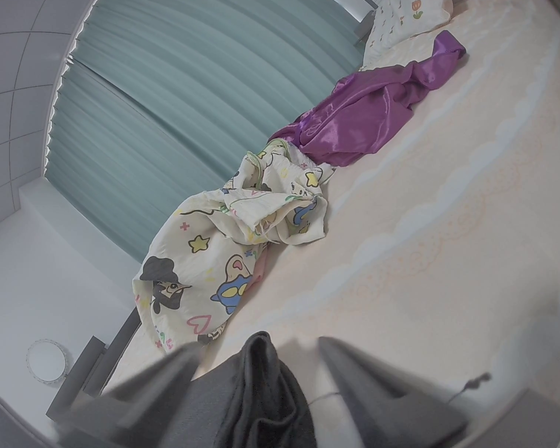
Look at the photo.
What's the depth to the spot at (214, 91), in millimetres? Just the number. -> 1257
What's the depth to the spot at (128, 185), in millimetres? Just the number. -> 1607
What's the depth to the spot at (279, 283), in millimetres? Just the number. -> 153
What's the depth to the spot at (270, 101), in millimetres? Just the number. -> 1300
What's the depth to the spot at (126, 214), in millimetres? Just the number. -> 1776
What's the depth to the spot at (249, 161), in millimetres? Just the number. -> 254
